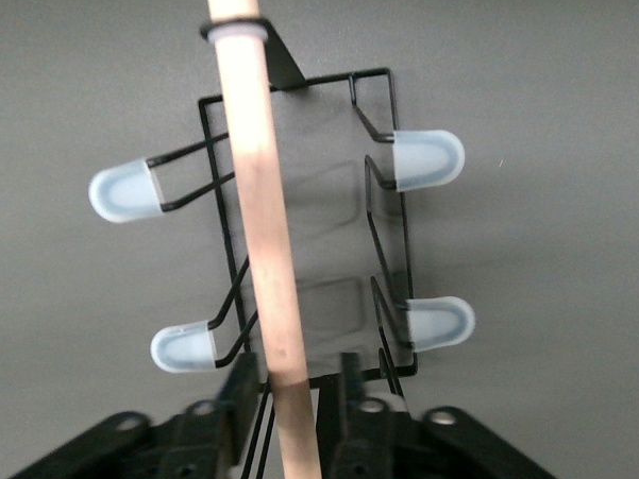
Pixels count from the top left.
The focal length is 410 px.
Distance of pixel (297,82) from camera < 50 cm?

Yes.

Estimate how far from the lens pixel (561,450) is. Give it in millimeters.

341

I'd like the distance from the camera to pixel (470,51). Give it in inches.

10.7

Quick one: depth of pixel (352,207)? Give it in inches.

11.8

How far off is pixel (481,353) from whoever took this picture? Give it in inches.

12.7

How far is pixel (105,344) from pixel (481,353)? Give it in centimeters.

30.1

